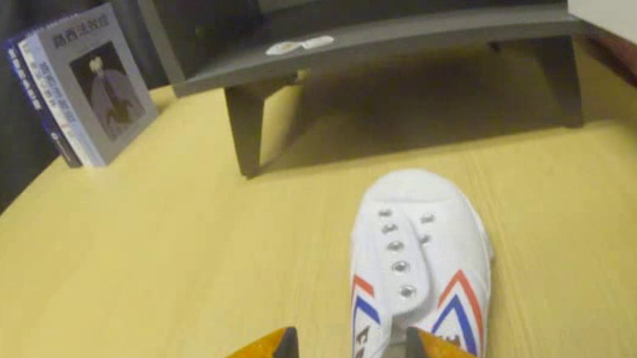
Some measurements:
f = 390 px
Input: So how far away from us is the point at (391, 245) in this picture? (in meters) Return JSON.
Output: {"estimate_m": 0.198}
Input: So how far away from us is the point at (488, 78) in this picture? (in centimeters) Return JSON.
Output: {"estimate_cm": 45.0}
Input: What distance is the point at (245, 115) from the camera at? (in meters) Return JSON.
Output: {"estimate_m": 0.361}
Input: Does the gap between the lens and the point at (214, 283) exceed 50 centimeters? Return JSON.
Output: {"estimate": false}
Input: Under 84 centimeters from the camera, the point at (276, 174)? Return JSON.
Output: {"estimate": true}
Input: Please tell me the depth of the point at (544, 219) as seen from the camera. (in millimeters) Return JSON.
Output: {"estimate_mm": 249}
